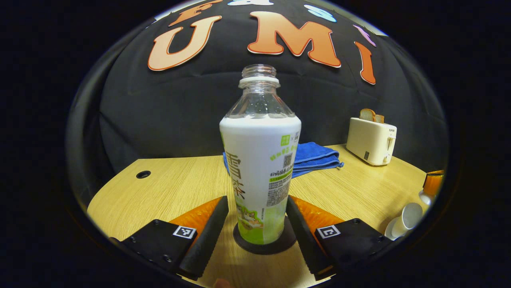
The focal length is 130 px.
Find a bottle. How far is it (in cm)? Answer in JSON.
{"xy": [260, 124], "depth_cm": 6.9}
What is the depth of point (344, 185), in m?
0.226
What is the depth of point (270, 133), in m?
0.069
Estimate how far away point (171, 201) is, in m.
0.195
